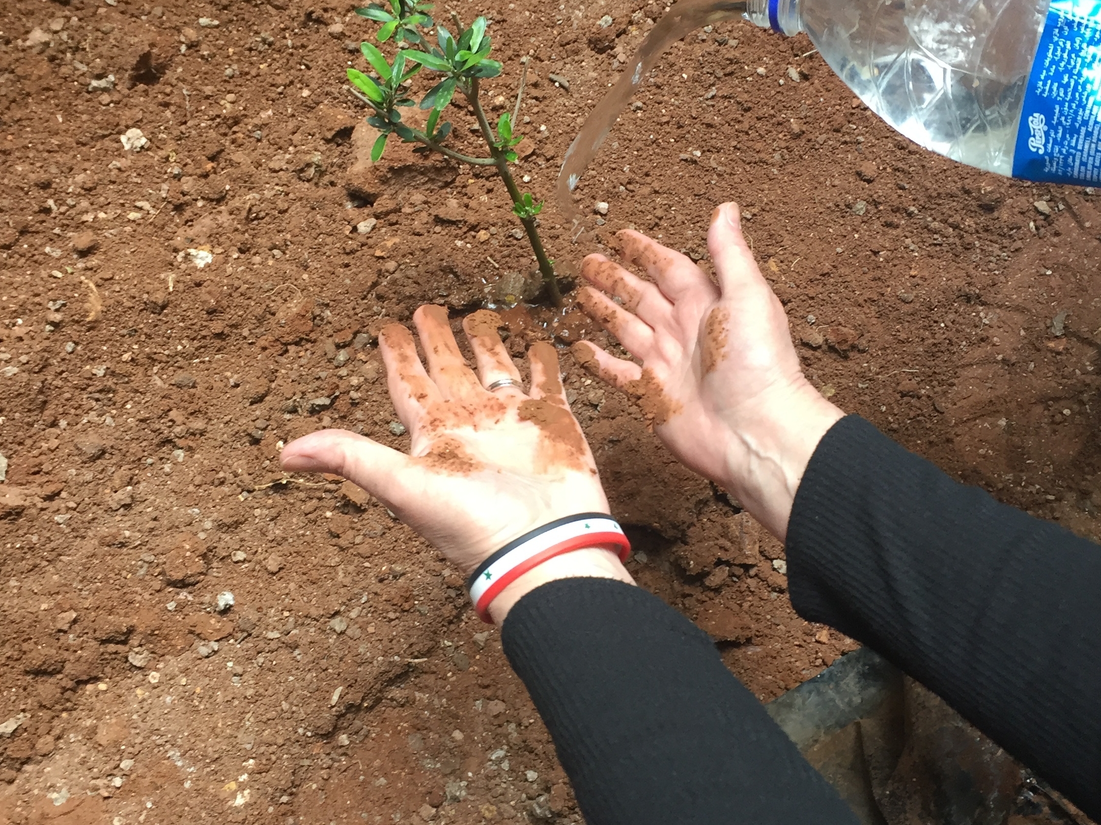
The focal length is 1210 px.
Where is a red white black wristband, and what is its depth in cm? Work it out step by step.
Pixel: (542, 552)
Edge pixels: (470, 585), (615, 521)
Apparent size = √((615 − 470)² + (585 − 521)²) = 158 px
Physical size ≈ 7.1 cm
Depth = focal length × physical size ÷ apparent size = 1210 × 7.1 ÷ 158 = 54.4 cm
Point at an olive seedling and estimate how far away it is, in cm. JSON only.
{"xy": [422, 55], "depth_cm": 54.8}
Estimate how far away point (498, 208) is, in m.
0.707
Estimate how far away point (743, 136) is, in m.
0.726
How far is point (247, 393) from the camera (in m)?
0.667
